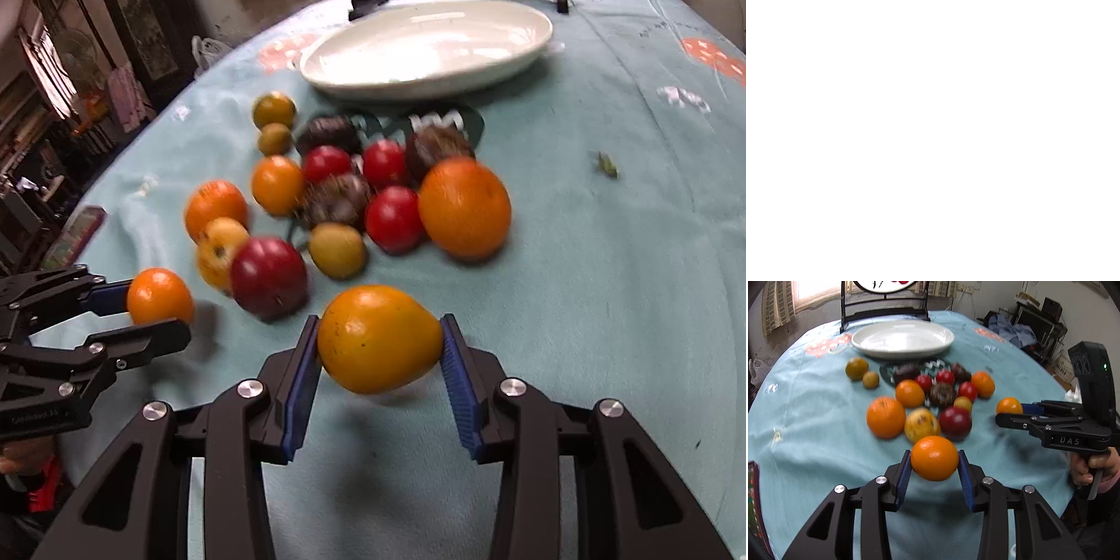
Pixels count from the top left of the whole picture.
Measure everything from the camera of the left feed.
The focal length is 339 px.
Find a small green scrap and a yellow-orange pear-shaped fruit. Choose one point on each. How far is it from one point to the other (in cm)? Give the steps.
Small green scrap: at (609, 165), depth ≈ 16.4 cm
Yellow-orange pear-shaped fruit: at (380, 339), depth ≈ 9.7 cm
Offset across the image ≈ 15.1 cm
Depth offset = 16.4 − 9.7 = 6.7 cm
Total distance = √(offset across the image² + depth offset²) = √(15.1² + 6.7²) = 16.5 cm
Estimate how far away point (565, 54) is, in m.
0.267
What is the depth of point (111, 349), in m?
0.108
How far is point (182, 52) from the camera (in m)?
1.222
